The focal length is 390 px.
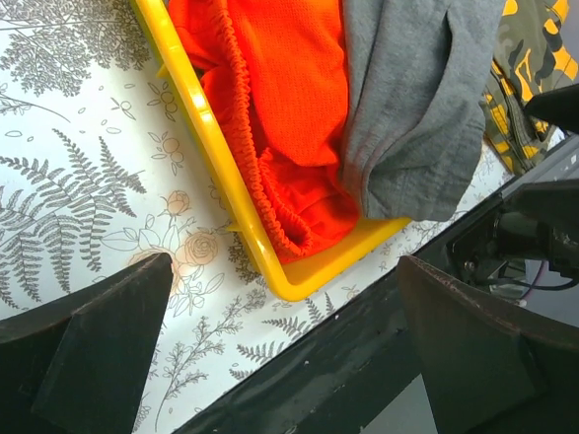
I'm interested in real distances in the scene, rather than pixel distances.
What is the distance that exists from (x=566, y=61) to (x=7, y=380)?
0.70 metres

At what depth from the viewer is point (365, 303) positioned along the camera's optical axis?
0.39 meters

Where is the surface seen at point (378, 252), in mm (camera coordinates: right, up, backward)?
(91, -36, -397)

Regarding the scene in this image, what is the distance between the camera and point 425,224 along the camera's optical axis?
434 mm

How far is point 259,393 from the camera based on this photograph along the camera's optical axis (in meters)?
0.33

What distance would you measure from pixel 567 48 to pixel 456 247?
15.44 inches

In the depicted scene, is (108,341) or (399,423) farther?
(399,423)

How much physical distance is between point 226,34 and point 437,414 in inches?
8.59

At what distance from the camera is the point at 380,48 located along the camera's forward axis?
0.811 ft

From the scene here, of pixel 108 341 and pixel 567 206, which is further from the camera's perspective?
pixel 567 206

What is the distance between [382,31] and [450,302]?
0.20m

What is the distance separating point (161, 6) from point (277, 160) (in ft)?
0.40

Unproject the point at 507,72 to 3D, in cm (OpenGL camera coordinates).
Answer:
(25.7, 17.0, -45.2)

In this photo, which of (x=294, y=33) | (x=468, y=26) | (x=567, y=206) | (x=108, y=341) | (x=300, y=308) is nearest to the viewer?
(x=108, y=341)

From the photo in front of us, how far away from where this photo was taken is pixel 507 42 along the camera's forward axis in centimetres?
46.8

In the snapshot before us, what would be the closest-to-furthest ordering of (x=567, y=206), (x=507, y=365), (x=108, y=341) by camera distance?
1. (x=507, y=365)
2. (x=108, y=341)
3. (x=567, y=206)

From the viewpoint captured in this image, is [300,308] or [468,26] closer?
[468,26]

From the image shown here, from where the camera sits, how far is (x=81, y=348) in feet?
0.28

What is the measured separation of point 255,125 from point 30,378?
0.22 metres

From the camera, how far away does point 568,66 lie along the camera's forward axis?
0.54 metres

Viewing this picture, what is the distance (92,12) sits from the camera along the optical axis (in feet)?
0.88

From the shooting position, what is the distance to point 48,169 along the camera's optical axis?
25.3 cm

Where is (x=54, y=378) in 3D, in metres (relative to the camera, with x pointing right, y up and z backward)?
(-0.047, -0.032, -0.076)
